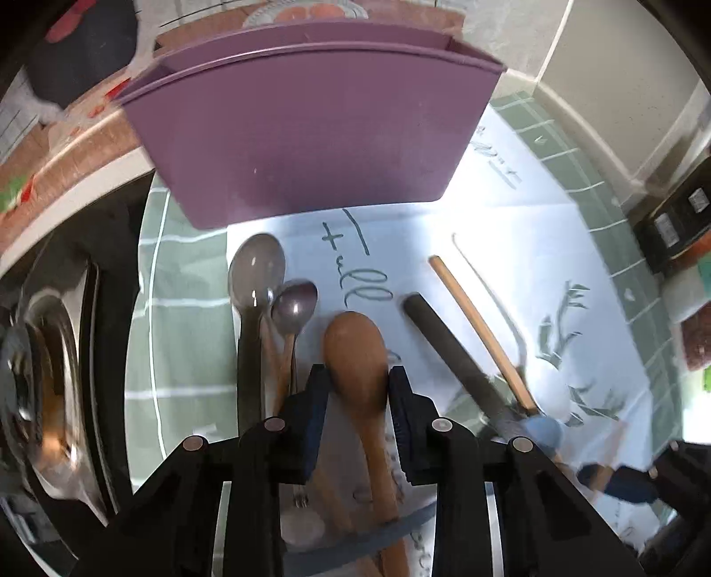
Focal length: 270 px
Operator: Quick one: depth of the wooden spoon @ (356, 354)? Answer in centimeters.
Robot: 11.8 centimeters
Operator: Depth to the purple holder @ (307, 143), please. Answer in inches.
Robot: 4.6 inches
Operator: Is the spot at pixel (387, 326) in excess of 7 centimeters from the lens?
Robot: yes
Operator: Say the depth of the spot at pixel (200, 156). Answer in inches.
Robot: 4.1 inches
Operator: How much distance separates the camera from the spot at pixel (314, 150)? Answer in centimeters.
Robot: 12.2 centimeters
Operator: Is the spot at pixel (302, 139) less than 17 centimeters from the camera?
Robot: yes
